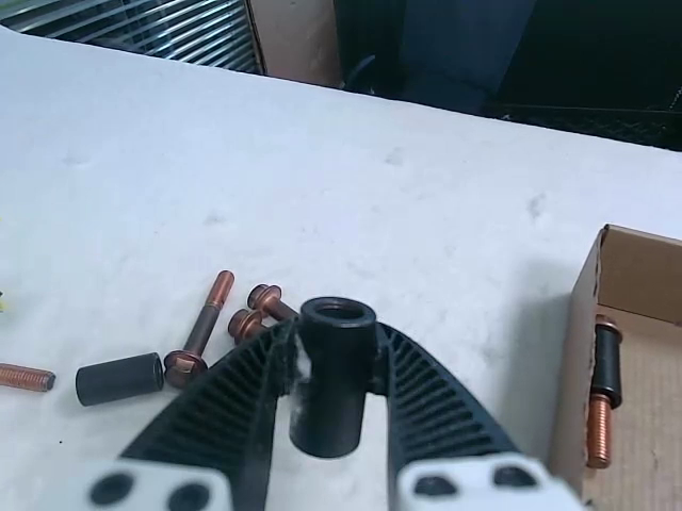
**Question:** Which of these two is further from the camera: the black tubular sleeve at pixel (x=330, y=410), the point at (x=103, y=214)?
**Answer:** the point at (x=103, y=214)

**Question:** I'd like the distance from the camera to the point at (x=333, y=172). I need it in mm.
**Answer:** roughly 363 mm

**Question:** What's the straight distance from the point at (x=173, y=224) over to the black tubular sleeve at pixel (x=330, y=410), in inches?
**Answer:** roughly 8.9 in

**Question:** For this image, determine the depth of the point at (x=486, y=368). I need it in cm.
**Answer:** roughly 23.5 cm

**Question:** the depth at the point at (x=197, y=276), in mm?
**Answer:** roughly 280 mm

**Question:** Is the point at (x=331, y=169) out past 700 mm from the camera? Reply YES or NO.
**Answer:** NO

